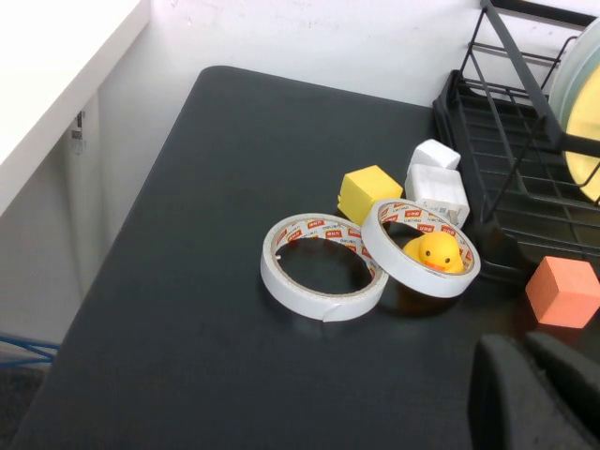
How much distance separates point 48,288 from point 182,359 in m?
0.657

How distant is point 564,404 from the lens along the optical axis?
0.087 metres

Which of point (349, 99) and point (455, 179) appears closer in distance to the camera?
point (455, 179)

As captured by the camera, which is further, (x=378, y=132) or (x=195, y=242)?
(x=378, y=132)

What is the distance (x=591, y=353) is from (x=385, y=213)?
7.33 inches

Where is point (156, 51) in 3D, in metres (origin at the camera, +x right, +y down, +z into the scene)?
(-0.175, -0.226, 0.708)

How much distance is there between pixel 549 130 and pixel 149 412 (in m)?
0.331

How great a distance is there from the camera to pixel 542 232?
1.675 ft

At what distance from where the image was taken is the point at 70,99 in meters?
0.531

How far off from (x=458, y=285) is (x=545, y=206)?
178 millimetres

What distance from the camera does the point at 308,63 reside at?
69.8 cm

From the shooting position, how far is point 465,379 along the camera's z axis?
38.3 centimetres

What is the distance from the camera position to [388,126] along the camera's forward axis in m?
0.653

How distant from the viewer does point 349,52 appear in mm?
686

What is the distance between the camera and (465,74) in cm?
70.8

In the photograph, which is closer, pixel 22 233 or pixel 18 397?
pixel 22 233

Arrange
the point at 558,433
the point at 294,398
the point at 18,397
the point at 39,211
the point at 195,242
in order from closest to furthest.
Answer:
the point at 558,433 < the point at 294,398 < the point at 195,242 < the point at 39,211 < the point at 18,397

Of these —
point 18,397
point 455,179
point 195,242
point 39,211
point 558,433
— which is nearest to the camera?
point 558,433

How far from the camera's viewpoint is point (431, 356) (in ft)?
1.289

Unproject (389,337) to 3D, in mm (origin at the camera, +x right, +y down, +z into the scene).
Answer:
(66, 74, 401)

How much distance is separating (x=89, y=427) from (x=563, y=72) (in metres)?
0.511

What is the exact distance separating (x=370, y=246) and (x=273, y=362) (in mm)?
127

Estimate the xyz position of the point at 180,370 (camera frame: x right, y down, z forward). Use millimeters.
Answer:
(-72, 86, 352)
